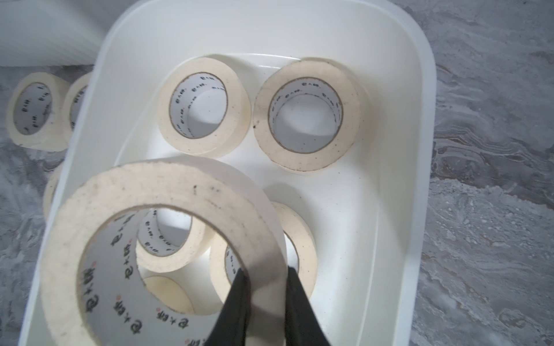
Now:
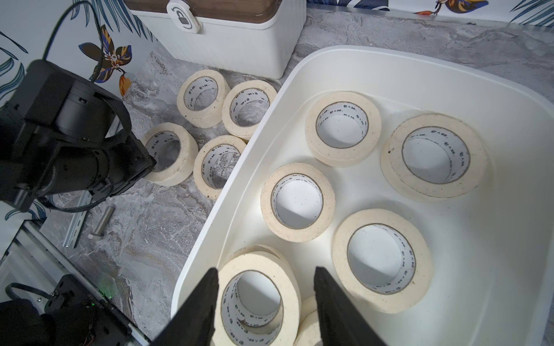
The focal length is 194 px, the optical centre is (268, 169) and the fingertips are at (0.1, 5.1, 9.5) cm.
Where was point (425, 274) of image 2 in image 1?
[310, 269]
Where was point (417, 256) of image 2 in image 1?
[299, 249]
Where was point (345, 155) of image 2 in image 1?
[206, 145]
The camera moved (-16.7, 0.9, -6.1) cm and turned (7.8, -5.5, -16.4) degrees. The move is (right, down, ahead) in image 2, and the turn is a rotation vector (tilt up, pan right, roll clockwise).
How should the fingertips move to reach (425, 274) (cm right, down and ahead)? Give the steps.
Same point in image 1: (310, 269)
Lens distortion: small
With the camera's turn undone = (310, 269) rotated by (-7.8, 5.5, 16.4) degrees = (297, 319)
Parallax in x = 297 - 425 = -128 px
Pixels from centre = 297 - 268 = 29 px
Depth = (focal length * move right - pixels from centre * move ahead) / parallax = (194 * (-16.7) - 29 * (-6.1)) / (-128) = (-3239.8 - (-176.9)) / (-128) = -3062.9 / (-128) = 23.9 cm
Right of the camera ≈ 19.5 cm
Down from the camera ≈ 12.2 cm
Offset = (right, down, depth) - fingertips = (19.5, 12.2, 23.9) - (0.1, 5.1, 9.5) = (19.4, 7.1, 14.4) cm
Between the fingers? no
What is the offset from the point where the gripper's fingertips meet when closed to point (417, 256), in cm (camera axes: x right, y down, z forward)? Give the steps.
Same point in image 1: (299, 249)
Lens distortion: small
With the camera's turn undone = (299, 249) rotated by (-7.8, 5.5, 16.4) degrees = (291, 292)
Parallax in x = 291 - 417 = -126 px
Pixels from centre = 291 - 268 = 23 px
Depth = (focal length * move right - pixels from centre * move ahead) / parallax = (194 * (-16.7) - 23 * (-6.1)) / (-126) = (-3239.8 - (-140.3)) / (-126) = -3099.5 / (-126) = 24.6 cm
Right of the camera ≈ 19.0 cm
Down from the camera ≈ 10.3 cm
Offset = (right, down, depth) - fingertips = (19.0, 10.3, 24.6) - (0.1, 5.1, 9.5) = (18.9, 5.2, 15.1) cm
Between the fingers? no
